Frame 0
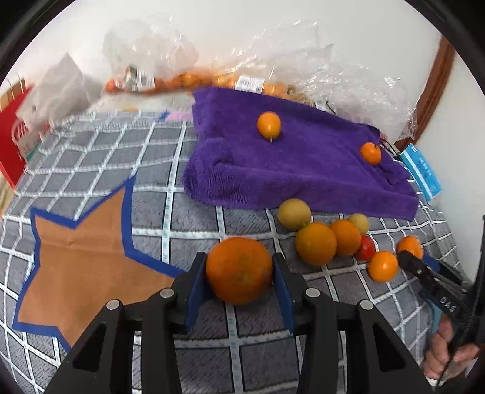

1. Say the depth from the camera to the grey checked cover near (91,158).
about 6.3 in
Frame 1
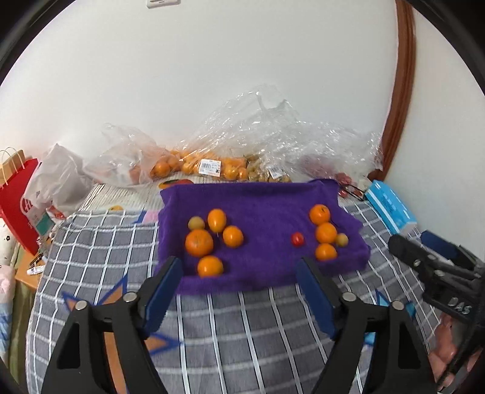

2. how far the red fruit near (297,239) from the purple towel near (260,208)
about 4.2 in
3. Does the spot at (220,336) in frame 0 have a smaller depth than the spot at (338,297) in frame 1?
no
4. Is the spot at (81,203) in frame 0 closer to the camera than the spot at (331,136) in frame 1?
yes
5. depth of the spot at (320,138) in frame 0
about 10.8 in
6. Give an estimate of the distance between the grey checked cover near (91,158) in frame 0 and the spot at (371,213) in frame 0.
about 13.4 in
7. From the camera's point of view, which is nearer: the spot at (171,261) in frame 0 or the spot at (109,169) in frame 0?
the spot at (171,261) in frame 0
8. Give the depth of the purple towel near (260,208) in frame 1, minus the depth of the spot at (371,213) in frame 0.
7.3 in
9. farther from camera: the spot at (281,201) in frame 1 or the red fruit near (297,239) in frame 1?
the spot at (281,201) in frame 1
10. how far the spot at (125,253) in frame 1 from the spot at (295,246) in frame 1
about 11.2 in
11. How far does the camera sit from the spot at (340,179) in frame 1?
about 18.2 in
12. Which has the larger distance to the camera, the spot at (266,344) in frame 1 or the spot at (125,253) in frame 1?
the spot at (125,253) in frame 1
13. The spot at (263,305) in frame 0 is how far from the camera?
about 4.3 in
